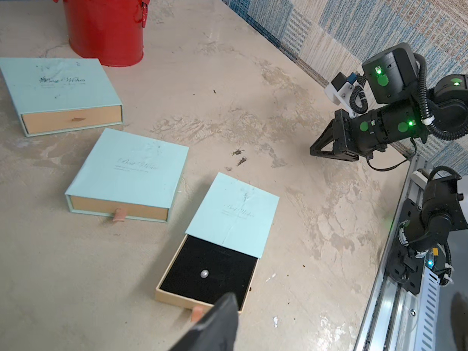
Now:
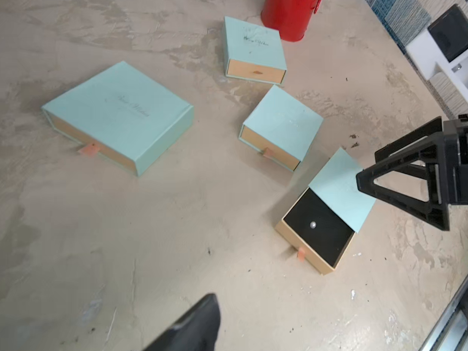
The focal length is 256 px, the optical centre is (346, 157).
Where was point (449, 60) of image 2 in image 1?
moved
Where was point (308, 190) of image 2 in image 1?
[187, 238]
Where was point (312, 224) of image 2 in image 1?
[204, 273]
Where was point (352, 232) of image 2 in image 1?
[255, 259]
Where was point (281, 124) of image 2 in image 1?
[128, 174]
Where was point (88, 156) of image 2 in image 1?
out of view
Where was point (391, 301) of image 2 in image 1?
[319, 306]
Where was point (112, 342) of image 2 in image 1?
out of view
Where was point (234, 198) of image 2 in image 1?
[83, 289]
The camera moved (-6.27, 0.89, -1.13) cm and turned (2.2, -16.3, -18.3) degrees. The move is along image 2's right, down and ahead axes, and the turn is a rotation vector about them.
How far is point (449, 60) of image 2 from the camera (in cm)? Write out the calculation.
In image 1: it moved, so can't triangulate
Depth ≈ 19.1 cm
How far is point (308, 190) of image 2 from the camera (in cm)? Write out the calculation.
In image 1: (187, 238)
Lens distortion: small, but non-square pixels can throw off triangulation
Depth ≈ 33.6 cm
